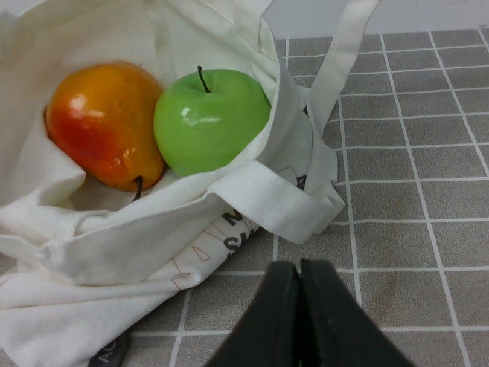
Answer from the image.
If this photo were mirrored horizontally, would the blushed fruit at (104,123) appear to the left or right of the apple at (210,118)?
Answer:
right
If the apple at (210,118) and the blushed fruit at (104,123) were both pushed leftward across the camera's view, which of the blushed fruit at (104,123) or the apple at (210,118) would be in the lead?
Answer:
the blushed fruit
